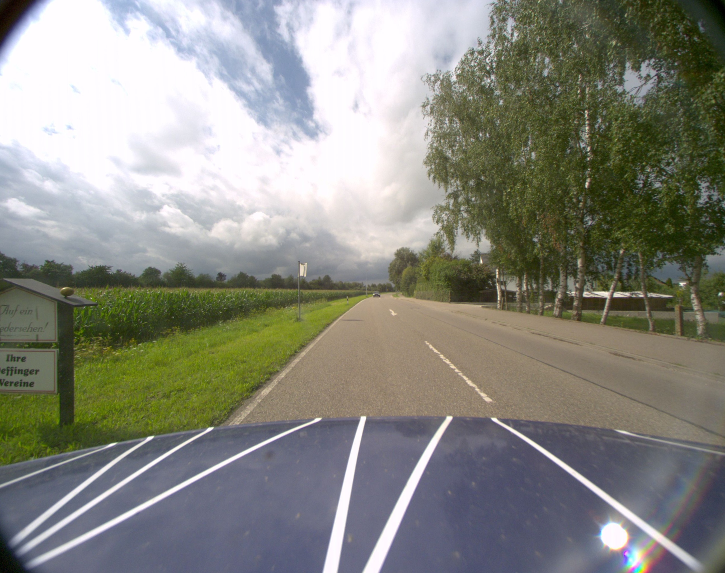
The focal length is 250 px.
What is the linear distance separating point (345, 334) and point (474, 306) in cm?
1412

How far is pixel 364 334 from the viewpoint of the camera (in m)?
9.33

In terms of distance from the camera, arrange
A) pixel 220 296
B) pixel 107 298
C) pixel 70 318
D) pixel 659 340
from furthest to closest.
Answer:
pixel 220 296
pixel 107 298
pixel 659 340
pixel 70 318

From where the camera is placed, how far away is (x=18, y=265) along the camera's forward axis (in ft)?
216

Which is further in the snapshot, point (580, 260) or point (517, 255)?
point (517, 255)

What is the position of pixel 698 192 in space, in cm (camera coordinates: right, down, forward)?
(763, -220, 581)

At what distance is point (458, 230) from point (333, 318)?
838cm

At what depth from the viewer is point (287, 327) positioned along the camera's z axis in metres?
11.9

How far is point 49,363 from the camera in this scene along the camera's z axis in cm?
274

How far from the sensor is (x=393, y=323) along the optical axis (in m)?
11.8

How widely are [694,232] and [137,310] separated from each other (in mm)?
16691

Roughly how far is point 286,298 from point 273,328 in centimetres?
1453

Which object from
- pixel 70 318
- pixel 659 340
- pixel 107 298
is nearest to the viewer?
pixel 70 318

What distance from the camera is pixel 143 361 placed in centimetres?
605

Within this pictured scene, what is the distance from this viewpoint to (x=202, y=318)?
12862 millimetres

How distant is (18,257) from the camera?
6658 cm

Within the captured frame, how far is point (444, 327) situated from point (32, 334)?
10360 millimetres

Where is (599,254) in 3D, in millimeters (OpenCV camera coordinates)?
(8841, -1310, 9569)

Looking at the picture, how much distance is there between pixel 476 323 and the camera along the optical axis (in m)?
11.3

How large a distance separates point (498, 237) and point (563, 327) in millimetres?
5886

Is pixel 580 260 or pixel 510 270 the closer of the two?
pixel 580 260

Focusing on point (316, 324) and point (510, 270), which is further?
point (510, 270)

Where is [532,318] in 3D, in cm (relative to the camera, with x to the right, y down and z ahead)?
(803, 137, 1209)
